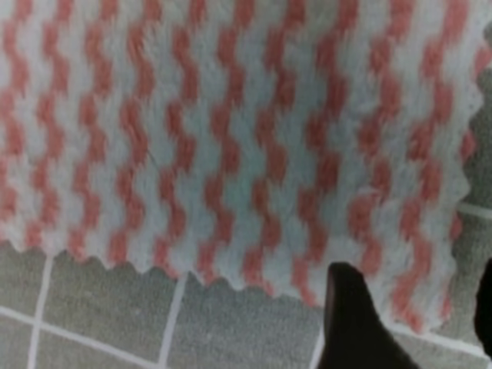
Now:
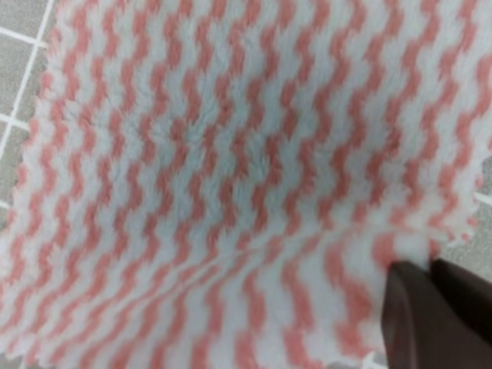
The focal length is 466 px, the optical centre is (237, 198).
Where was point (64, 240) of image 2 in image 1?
out of view
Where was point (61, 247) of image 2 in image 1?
out of view
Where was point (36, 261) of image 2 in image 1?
out of view
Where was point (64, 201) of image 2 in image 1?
out of view
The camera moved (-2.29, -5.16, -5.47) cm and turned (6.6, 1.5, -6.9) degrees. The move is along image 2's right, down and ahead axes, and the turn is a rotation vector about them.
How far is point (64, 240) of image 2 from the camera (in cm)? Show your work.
Match in image 1: out of view, so can't triangulate
Depth by eye ≈ 19.0 cm
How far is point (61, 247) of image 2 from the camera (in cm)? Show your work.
Match in image 1: out of view, so can't triangulate
Depth by eye ≈ 19.1 cm
